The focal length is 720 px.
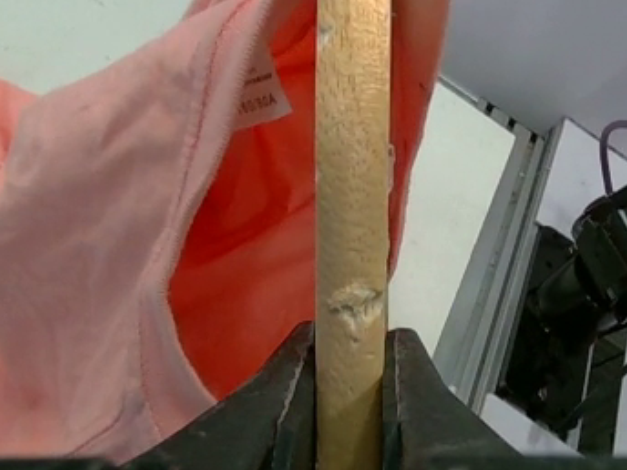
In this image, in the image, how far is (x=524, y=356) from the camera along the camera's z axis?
1.804 feet

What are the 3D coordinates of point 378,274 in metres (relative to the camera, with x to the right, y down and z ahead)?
(0.010, 0.006, 0.111)

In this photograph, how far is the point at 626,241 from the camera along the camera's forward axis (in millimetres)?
480

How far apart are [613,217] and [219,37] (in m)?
0.39

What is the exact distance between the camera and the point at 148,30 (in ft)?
1.98

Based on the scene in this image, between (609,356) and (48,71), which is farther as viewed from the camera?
(609,356)

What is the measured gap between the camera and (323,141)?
0.11m

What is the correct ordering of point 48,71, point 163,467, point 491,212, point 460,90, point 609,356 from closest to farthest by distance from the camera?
point 163,467, point 48,71, point 609,356, point 491,212, point 460,90

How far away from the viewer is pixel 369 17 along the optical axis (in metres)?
0.11

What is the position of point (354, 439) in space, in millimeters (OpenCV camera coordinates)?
(6, 31, 108)

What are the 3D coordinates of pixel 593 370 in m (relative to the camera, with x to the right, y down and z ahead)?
(0.236, 0.115, 0.581)

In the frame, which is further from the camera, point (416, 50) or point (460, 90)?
point (460, 90)

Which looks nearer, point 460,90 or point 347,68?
point 347,68

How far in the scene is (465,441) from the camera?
0.08 m

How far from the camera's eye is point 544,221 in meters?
0.67

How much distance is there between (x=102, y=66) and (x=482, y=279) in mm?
343

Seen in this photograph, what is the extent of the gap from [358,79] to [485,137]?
63.8 centimetres

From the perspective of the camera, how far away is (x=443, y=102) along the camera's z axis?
0.72 meters

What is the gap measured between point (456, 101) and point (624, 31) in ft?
0.60

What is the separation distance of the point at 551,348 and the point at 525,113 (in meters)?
0.33

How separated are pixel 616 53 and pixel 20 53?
21.89 inches

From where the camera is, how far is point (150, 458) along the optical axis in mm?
82

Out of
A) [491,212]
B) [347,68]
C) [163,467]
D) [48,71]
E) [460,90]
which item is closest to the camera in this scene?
[163,467]
